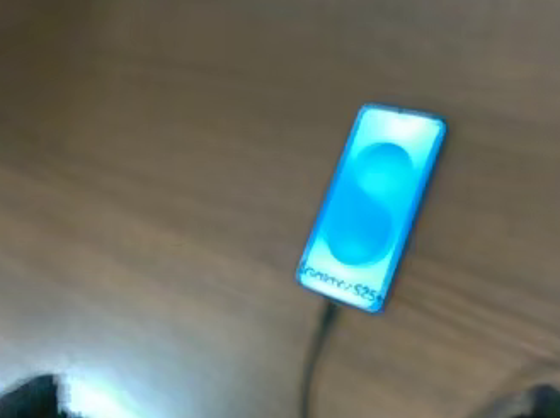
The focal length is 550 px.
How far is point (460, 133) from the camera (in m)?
0.426
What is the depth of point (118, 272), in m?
0.534
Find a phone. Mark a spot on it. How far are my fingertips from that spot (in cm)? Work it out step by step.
Where the fingertips would meet: at (297, 407), depth ≈ 9.5 cm
Phone: at (349, 259), depth ≈ 42.5 cm
Ahead = object depth − fingertip depth = 42.5 − 9.5 = 33.0 cm
Right of the fingertips ≈ 4.0 cm
Down from the fingertips ≈ 0.7 cm
Total distance = √(ahead² + right² + down²) = √(33.0² + 4.0² + 0.7²) = 33.2 cm
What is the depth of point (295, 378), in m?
0.424
